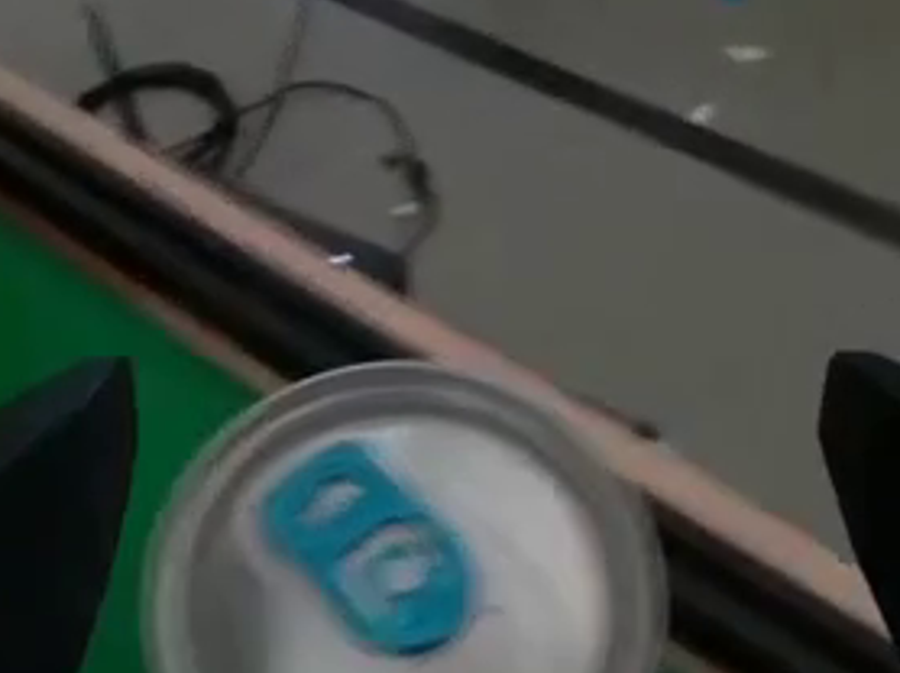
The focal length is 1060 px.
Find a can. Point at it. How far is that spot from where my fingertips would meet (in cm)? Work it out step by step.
Where the fingertips would meet: pixel (457, 395), depth ≈ 10.9 cm
Can: pixel (406, 558), depth ≈ 11.0 cm
Ahead = object depth − fingertip depth = 11.0 − 10.9 = 0.1 cm
Right of the fingertips ≈ -0.5 cm
Down from the fingertips ≈ 1.7 cm
Straight-line distance = √(ahead² + right² + down²) = √(0.1² + (-0.5)² + 1.7²) = 1.8 cm
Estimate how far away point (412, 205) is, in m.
1.481
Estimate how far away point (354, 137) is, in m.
1.581
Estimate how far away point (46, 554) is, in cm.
8.4
